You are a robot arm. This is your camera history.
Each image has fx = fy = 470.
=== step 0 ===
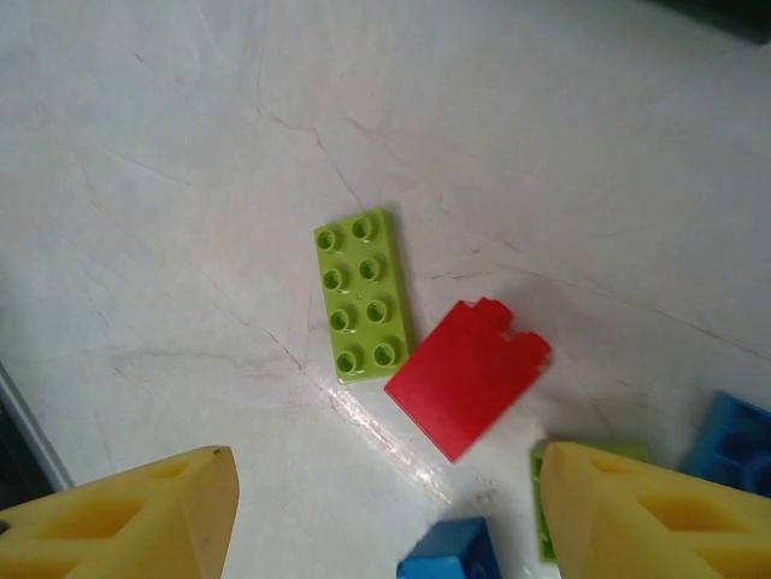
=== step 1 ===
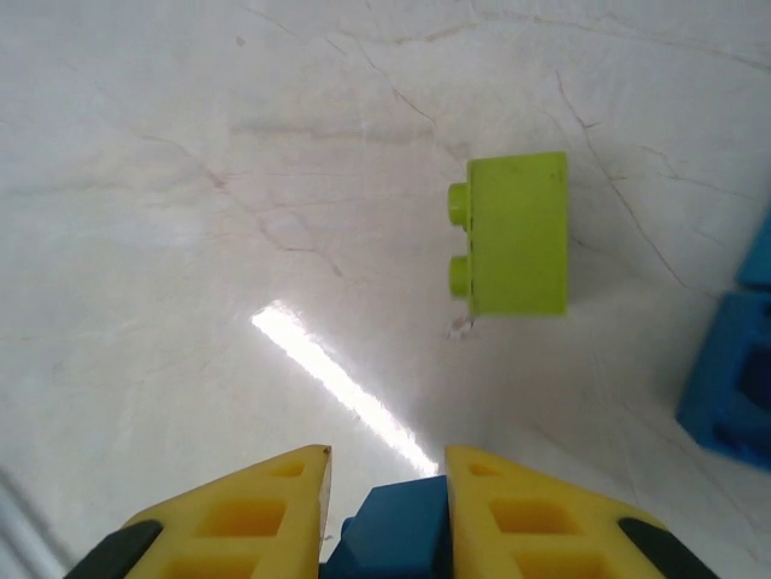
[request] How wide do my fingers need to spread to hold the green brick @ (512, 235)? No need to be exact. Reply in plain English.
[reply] The span of the green brick @ (512, 235) from edge to edge is 2 centimetres.
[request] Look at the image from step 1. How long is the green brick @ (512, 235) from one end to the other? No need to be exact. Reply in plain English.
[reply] The actual length of the green brick @ (512, 235) is close to 3 centimetres.
